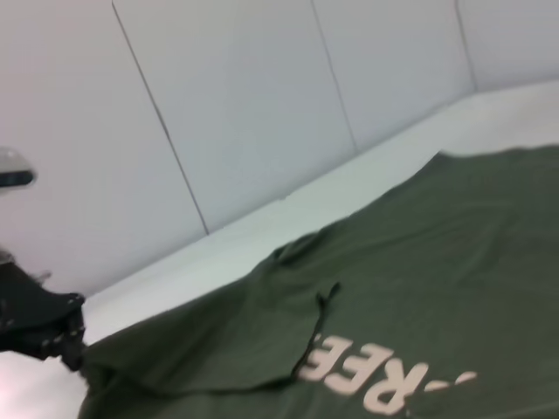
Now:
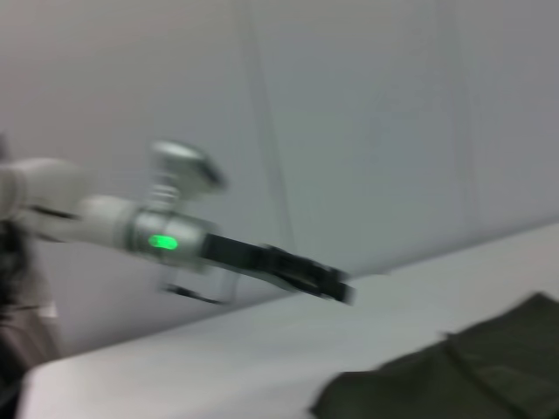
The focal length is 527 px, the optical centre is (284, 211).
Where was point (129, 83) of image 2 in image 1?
out of view
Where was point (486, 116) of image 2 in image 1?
[347, 39]
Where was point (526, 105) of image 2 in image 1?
[379, 23]
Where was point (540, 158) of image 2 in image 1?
[401, 70]
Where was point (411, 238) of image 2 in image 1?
[308, 162]
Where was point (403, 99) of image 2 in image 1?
[271, 34]
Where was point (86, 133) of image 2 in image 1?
out of view
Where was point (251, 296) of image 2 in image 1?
[174, 246]
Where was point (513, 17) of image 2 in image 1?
out of view
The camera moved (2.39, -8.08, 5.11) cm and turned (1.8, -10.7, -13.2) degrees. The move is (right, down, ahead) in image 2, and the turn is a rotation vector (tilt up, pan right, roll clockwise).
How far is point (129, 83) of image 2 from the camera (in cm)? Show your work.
Same point in image 1: out of view, so can't triangulate
Depth by eye ≈ 78.0 cm
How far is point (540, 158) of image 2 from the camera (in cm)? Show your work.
Same point in image 1: (401, 70)
Lens distortion: small
Corrected for the turn = (401, 70) rotated by (-1.8, 10.7, 13.2) degrees = (538, 123)
Disparity in y = 123 − 158 = -35 px
Pixels from centre = 123 − 211 = -88 px
Depth = (focal length × move down − pixels from centre × move ahead) / disparity = (527 × (-8.08) − (-88) × 5.11) / (-35) = (-4258.16 − (-449.68)) / (-35) = -3808.48 / (-35) = 108.8 cm
